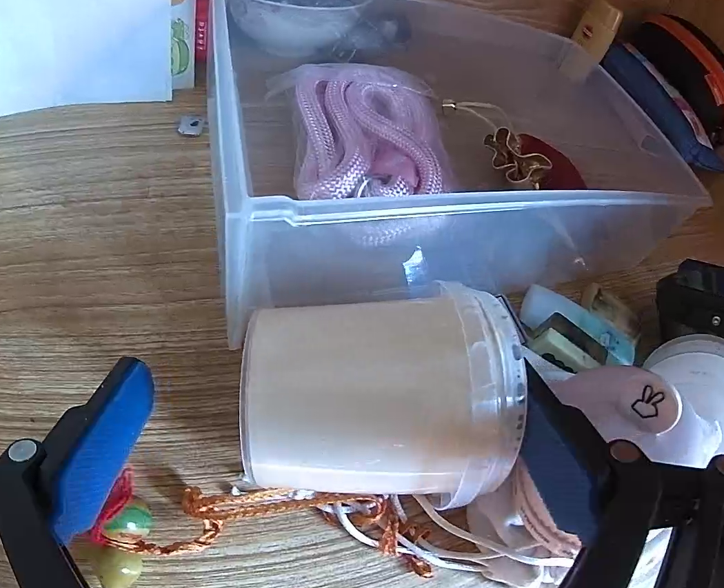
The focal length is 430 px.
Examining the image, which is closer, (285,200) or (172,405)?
(285,200)

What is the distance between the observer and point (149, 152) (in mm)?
187

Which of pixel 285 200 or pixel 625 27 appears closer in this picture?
pixel 285 200

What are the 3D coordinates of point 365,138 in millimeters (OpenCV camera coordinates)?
(2, -72, 188)

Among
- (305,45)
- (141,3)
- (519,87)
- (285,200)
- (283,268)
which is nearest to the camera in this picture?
(285,200)

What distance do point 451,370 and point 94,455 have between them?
8.3 centimetres

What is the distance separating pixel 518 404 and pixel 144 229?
15.9 centimetres

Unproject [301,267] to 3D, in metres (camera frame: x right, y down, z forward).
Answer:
(-0.017, -0.008, 0.120)

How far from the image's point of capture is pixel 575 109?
10.33 inches

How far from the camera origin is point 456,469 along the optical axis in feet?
0.322

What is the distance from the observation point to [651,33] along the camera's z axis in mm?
325

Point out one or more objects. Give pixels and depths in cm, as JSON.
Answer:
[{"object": "tipped jar", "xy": [377, 394], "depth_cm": 9.9}]

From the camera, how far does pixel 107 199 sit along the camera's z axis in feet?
0.546

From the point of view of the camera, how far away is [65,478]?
6.1 centimetres

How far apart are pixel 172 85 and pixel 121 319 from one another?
0.504ft

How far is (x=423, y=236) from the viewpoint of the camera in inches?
4.84

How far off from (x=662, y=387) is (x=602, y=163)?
0.211 meters

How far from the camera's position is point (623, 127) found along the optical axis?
22.6cm
